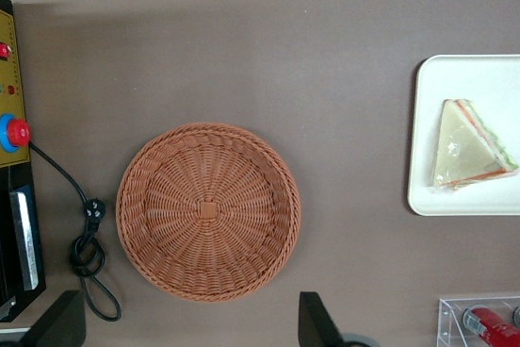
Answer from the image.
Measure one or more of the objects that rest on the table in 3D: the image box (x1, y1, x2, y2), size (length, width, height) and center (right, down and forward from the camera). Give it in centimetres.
round wicker basket: [116, 123, 301, 302]; [28.6, 28.3, 5.9]; [-8.4, 6.4, 59.8] cm

